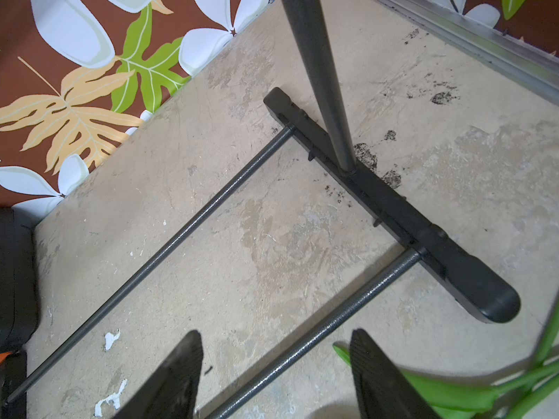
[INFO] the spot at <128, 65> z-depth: 41 cm
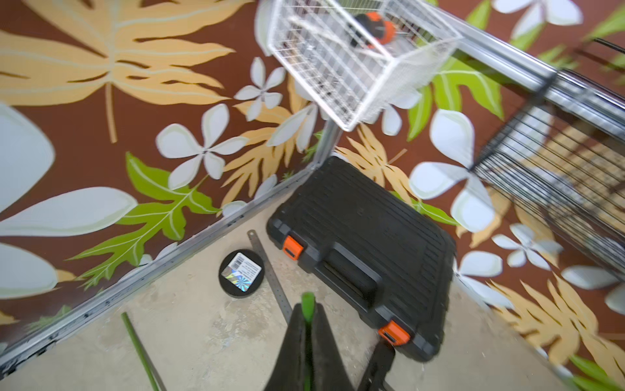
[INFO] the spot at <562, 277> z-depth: 42 cm
